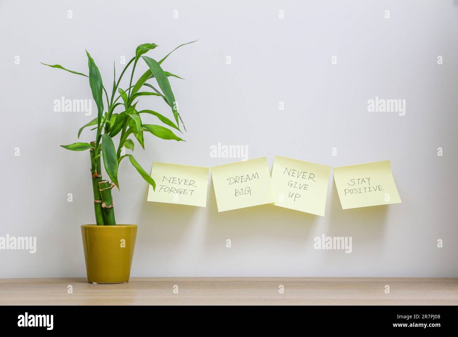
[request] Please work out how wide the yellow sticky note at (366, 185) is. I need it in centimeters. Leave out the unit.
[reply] 8.3
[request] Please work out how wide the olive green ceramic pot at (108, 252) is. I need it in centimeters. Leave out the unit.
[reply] 7.2
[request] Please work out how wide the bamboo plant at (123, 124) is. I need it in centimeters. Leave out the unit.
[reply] 20.1
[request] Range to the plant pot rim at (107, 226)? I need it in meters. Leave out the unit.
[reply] 0.710
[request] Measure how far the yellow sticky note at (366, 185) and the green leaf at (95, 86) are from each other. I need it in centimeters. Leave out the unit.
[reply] 38.8
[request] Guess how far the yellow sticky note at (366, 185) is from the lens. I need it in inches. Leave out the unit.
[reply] 30.9
